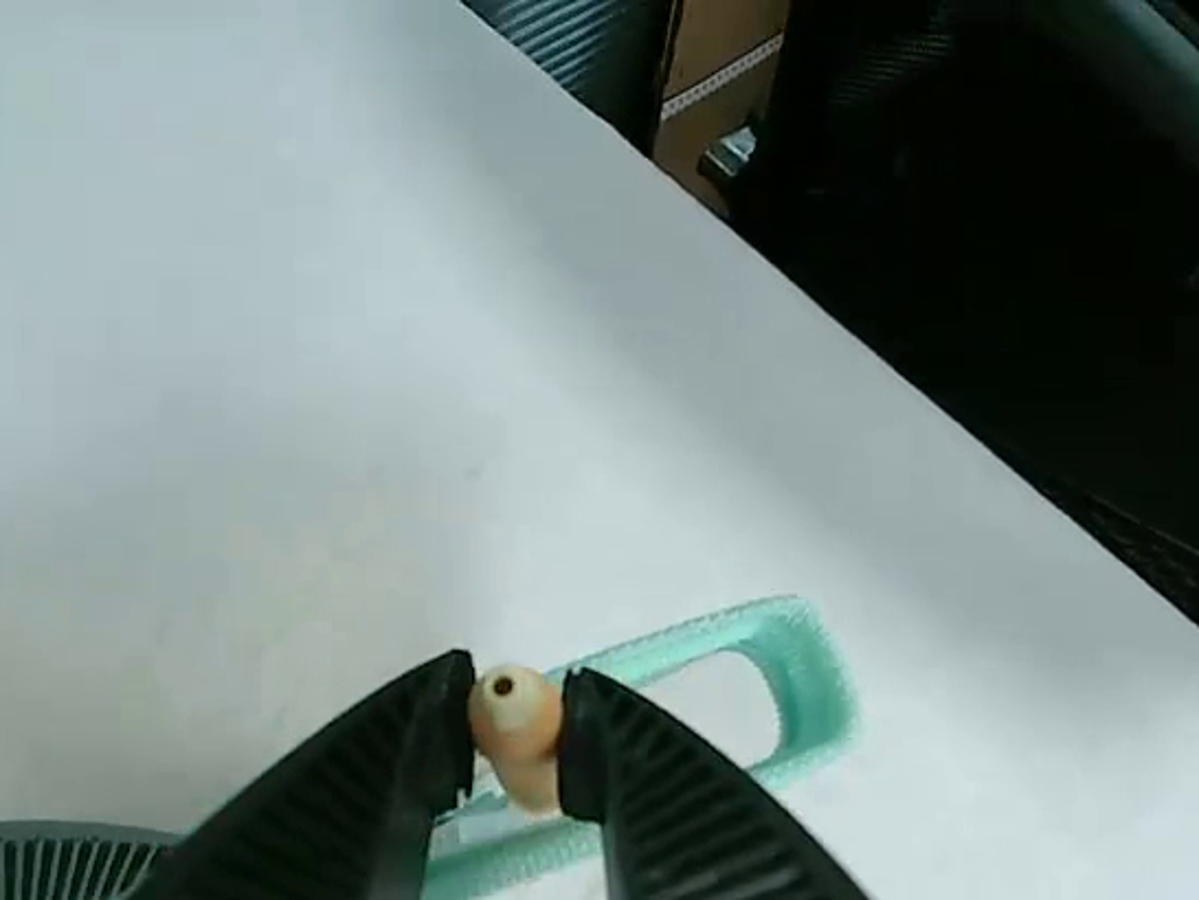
need width of the small cream bead at pixel x=508, y=729
=> 1.1 cm.
